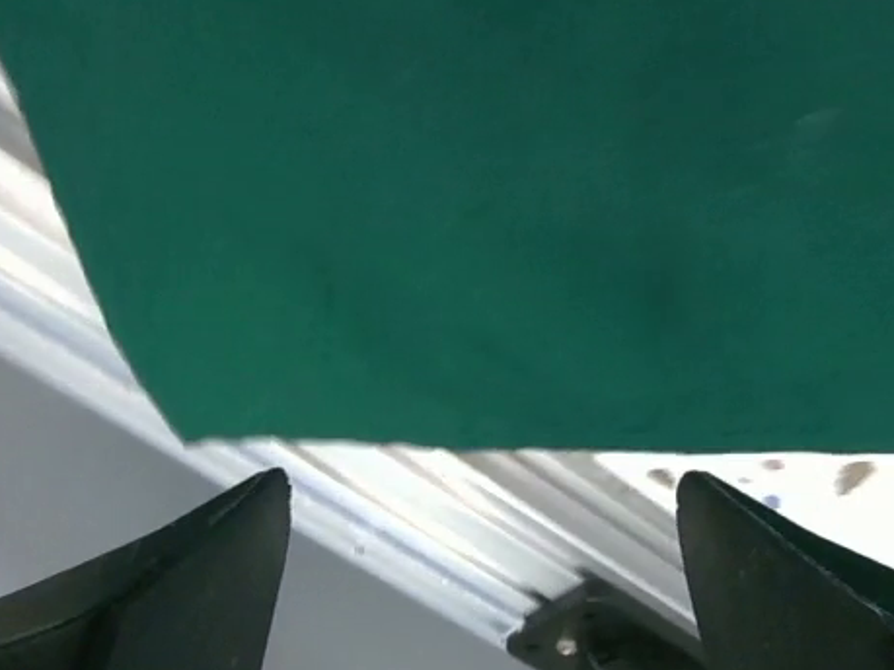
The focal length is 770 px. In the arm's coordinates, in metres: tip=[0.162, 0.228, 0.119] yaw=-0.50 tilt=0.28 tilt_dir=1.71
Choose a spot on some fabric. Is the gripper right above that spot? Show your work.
Fabric: at (665, 184)
Spot straight below the gripper: (546, 243)
Offset right in the image ~ 0.034 m
Offset up in the image ~ 0.022 m
Image right, in the arm's axes = (cos(yaw), sin(yaw)) = (cos(-0.50), sin(-0.50)) = (0.878, -0.479)
Image up, in the arm's axes = (-sin(yaw), cos(yaw)) = (0.479, 0.878)
Move = offset right * image right + offset up * image up = 0.034 * (0.878, -0.479) + 0.022 * (0.479, 0.878) = (0.040, 0.003) m
Target = tip + move = (0.162, 0.228) + (0.040, 0.003) = (0.202, 0.231) m
Length of the move = sqrt(0.040**2 + 0.003**2) = 0.040 m
Lined up (within 0.02 m)? 0.040 >= 0.02, so no
